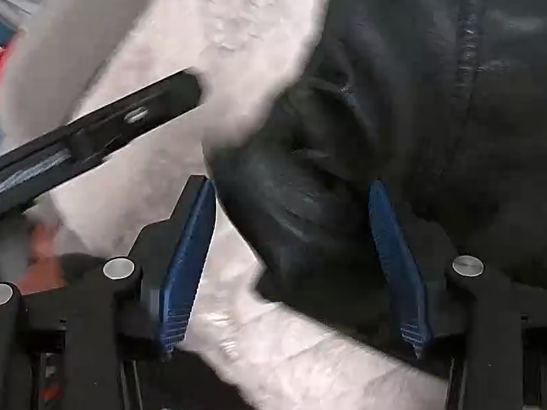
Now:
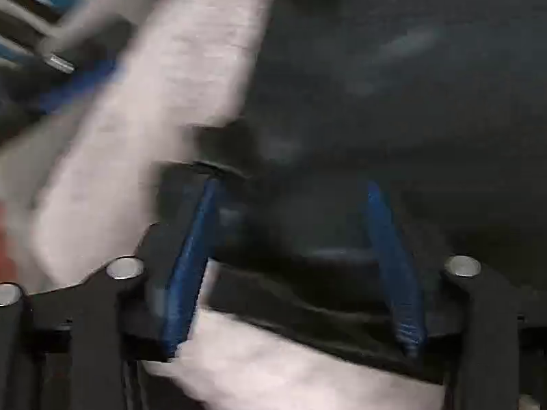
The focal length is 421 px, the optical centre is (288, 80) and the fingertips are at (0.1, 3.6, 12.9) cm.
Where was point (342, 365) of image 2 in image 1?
[371, 357]
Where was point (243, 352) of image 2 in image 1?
[280, 338]
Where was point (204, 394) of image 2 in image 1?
[226, 375]
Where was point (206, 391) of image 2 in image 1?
[230, 373]
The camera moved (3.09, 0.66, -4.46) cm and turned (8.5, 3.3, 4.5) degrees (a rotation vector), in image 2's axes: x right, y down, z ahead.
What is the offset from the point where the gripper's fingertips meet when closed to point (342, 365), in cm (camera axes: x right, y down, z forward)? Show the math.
Match in image 1: (371, 357)
Lens distortion: too large to triangulate
Depth ≈ 16.7 cm
Right of the camera ≈ 2.6 cm
Down from the camera ≈ 13.7 cm
From the fingertips = (right, down, depth) - fingertips = (2.6, 13.7, 16.7) - (0.1, 3.6, 12.9) = (2.5, 10.1, 3.8) cm
Between the fingers? no
